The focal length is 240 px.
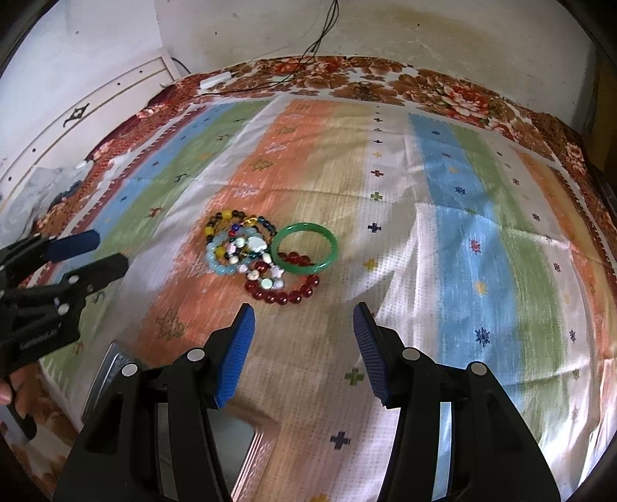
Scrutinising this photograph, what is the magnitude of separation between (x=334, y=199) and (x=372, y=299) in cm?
14.7

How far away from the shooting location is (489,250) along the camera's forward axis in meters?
0.248

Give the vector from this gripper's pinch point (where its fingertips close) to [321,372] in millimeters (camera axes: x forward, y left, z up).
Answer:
(56, -10, -66)

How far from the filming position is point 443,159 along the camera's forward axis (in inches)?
14.70

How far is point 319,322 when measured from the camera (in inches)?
8.53

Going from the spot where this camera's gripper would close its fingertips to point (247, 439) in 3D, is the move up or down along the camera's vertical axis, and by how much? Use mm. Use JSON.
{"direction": "down", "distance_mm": 69}

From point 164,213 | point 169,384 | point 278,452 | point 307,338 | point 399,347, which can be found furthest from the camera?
point 164,213

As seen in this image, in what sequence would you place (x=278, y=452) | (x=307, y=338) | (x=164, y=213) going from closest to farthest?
1. (x=278, y=452)
2. (x=307, y=338)
3. (x=164, y=213)

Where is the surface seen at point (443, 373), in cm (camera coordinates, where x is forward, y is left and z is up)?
(6.7, -4.9, -4.3)

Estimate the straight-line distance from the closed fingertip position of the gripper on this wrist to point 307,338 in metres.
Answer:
0.089

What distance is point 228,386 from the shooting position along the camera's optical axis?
0.071m

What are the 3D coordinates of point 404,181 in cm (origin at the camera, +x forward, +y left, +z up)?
(33.0, -14.8, 10.9)

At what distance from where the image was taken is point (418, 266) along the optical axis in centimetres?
24.2

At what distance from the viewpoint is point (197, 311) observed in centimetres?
22.5

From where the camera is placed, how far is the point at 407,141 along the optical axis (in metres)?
0.412

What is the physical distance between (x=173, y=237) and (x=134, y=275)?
0.077 metres

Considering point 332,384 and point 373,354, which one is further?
point 332,384

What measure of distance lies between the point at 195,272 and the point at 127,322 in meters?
0.110

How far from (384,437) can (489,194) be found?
393 millimetres

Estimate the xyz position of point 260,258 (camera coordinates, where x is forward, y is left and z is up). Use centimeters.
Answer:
(25.7, 5.1, -0.6)

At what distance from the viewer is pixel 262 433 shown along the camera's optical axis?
0.106m

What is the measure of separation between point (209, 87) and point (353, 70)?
1.906 ft

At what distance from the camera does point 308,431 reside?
0.151m

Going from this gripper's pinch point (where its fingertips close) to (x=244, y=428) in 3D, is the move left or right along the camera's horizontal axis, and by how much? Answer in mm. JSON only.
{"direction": "left", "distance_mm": 38}

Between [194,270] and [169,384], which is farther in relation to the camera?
[194,270]

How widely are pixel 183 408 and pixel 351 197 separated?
0.996 ft

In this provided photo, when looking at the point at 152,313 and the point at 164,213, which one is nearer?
the point at 152,313
